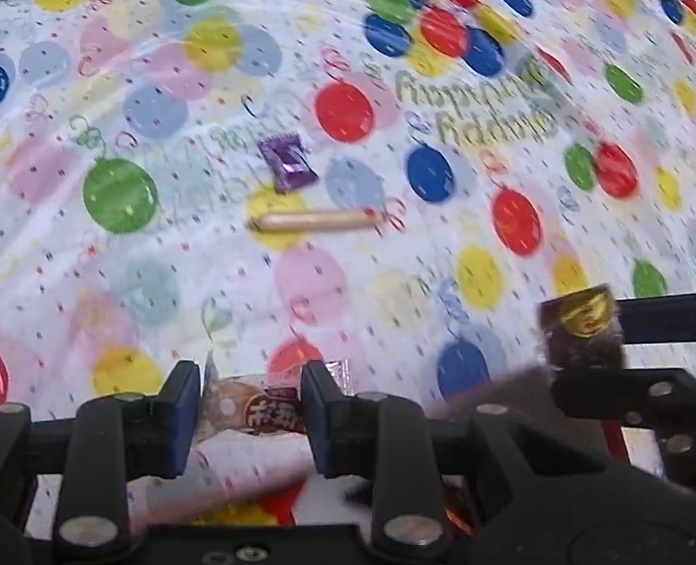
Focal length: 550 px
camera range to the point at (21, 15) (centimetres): 32.5
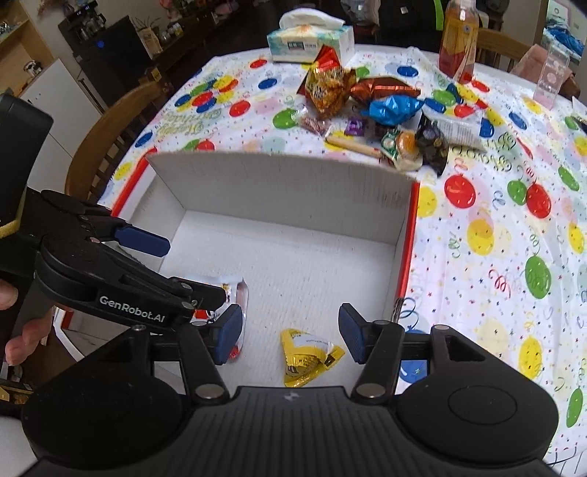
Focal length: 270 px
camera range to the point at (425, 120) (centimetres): 28.1
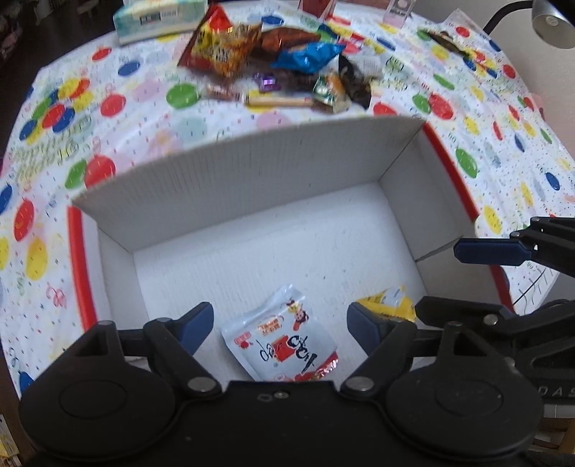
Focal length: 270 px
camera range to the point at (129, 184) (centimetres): 14.4
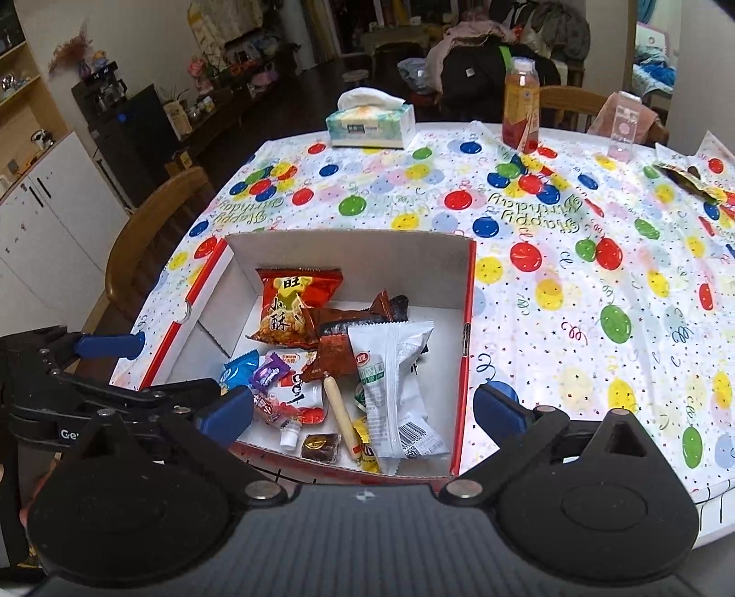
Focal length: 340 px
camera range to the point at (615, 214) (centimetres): 42.1
